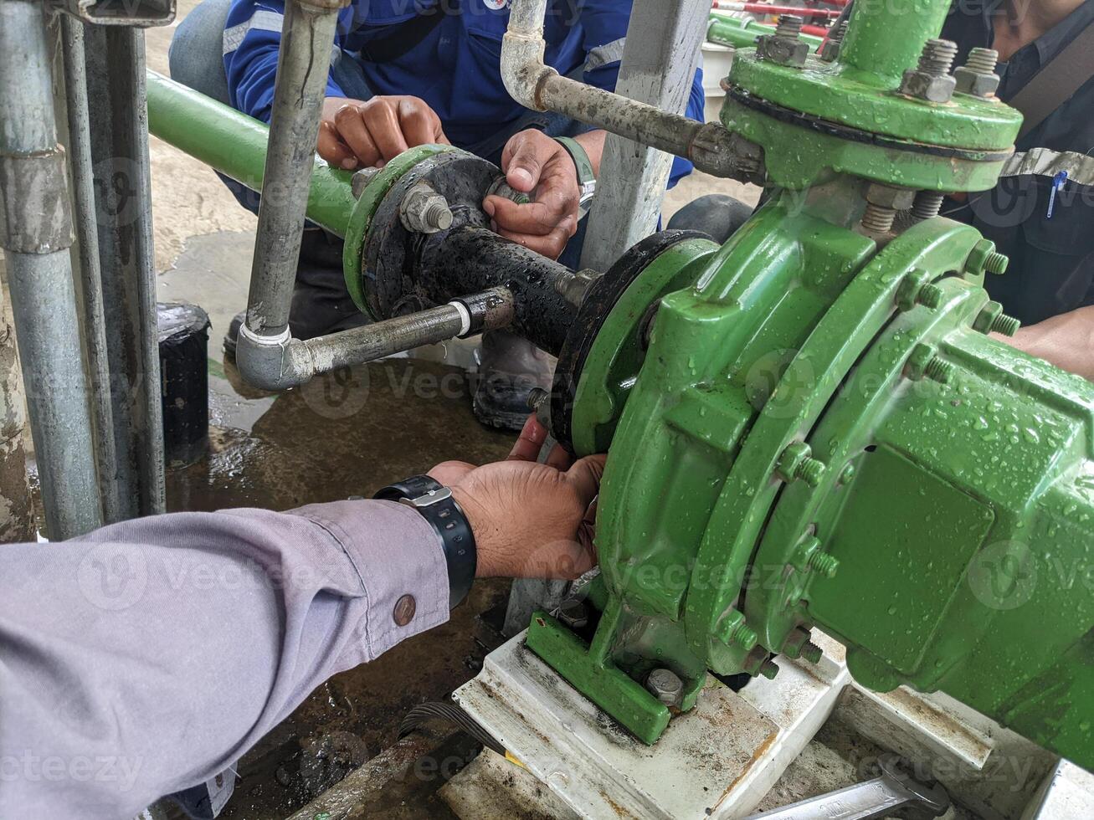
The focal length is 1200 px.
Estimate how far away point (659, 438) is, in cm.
72.1
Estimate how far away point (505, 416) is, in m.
1.63
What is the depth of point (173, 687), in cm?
66.7
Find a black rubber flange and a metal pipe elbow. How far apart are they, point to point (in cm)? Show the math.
Black rubber flange: at (855, 131), depth ~ 67.9 cm
Metal pipe elbow: at (524, 68), depth ~ 90.5 cm
Difference in the image plane ~ 21.6 cm
Depth difference = 90.5 - 67.9 = 22.6 cm
Distance = sqrt(difference in the image plane**2 + depth difference**2) = sqrt(21.6**2 + 22.6**2) = 31.3 cm
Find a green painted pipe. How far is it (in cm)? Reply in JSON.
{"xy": [238, 148], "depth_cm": 115.8}
